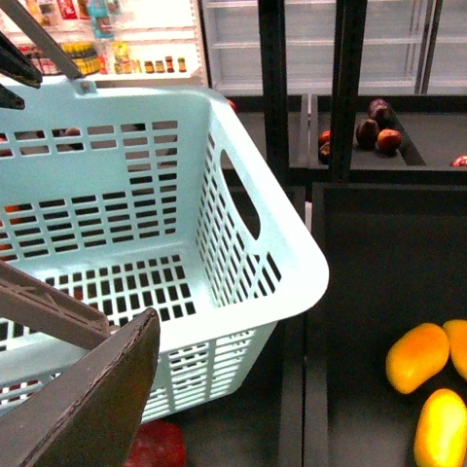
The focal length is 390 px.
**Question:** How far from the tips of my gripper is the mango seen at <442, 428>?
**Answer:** About 42.3 centimetres.

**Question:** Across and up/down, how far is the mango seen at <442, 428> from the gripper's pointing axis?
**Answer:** Right by 16.8 centimetres and down by 33.6 centimetres.

